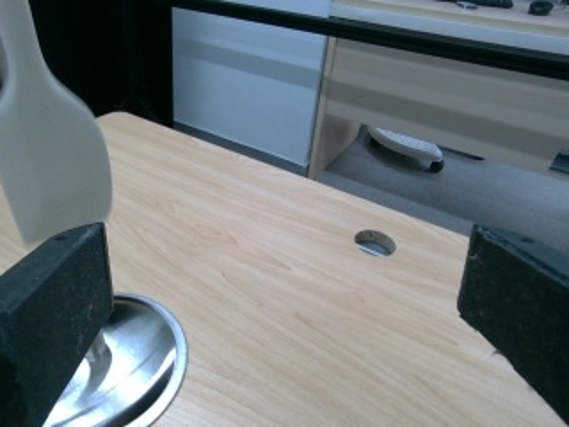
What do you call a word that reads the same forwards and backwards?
A palindrome

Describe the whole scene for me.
A light wood-grain tabletop with a round hole in it fills much of the view, with a shiny round metal object and a white spatula-like tool on the left. Dark gripper fingers reach in from both sides. Behind the table are a dark horizontal bar, pale panels, another desk and a grey floor.

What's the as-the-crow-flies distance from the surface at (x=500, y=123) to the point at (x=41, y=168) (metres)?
About 1.42 m

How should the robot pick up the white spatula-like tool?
Grip it by its narrow handle.

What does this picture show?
It shows a gripper's view of a wooden table with a white spatula-like tool and a shiny metal object at the left.

